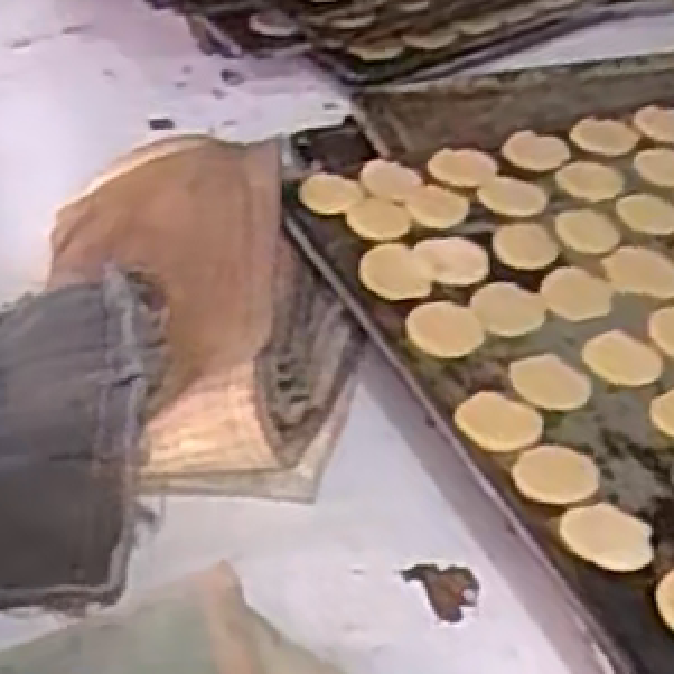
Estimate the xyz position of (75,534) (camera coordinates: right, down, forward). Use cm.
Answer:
(-9.5, 7.1, 52.7)

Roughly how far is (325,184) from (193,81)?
219mm

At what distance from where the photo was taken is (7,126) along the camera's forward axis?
825 mm

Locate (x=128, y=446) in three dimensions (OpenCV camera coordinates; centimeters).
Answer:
(-8.0, 4.2, 55.6)

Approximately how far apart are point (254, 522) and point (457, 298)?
0.13 m

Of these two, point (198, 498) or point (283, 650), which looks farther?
point (198, 498)

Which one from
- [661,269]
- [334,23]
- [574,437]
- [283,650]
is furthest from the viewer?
[334,23]

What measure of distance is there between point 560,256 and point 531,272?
0.76 inches

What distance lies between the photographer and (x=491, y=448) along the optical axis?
549 mm

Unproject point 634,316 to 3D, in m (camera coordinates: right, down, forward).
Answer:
(0.128, -0.009, 0.617)

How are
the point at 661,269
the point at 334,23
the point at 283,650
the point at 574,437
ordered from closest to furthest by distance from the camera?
the point at 283,650
the point at 574,437
the point at 661,269
the point at 334,23

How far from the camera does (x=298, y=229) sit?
2.174 feet

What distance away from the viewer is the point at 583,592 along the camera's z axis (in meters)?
0.50

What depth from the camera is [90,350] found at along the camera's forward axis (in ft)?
1.98

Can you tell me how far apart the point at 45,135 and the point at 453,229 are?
10.90 inches

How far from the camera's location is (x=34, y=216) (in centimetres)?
72.0

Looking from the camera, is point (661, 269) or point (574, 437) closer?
point (574, 437)

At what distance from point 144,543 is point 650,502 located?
0.19 m

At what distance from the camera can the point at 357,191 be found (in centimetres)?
68.0

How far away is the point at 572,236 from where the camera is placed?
66.3cm

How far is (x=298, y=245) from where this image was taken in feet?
2.17

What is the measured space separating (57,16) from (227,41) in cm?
13.0

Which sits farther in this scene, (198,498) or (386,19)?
(386,19)
